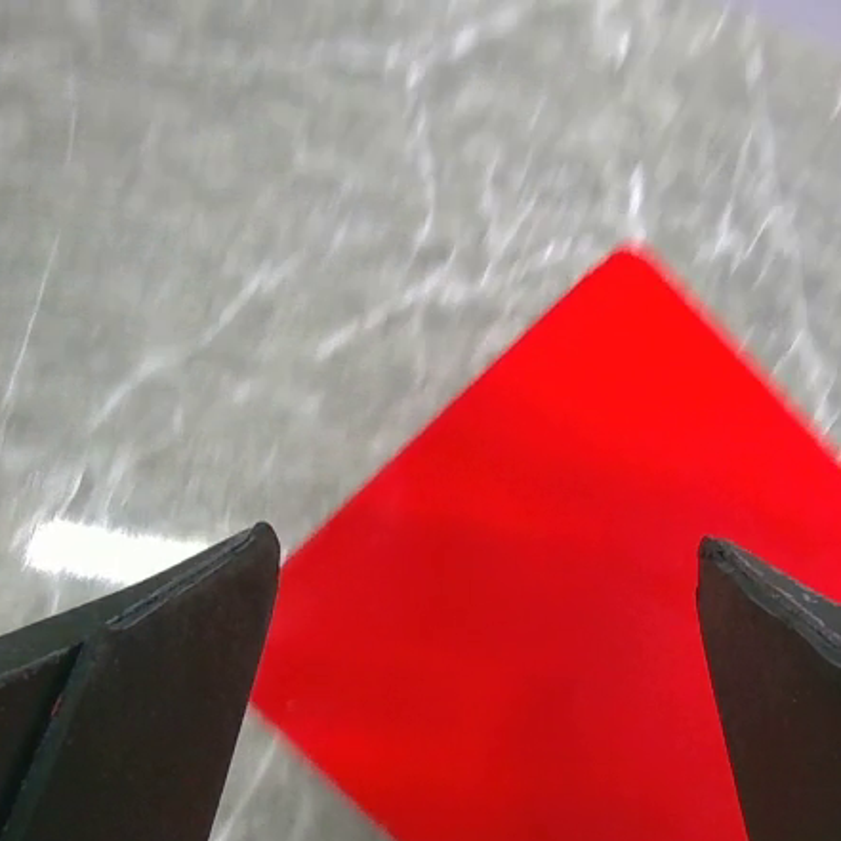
- the box at pixel x=592, y=611 L/R: right
- TCP to the box at pixel x=592, y=611 along tool axis: 5.6 cm
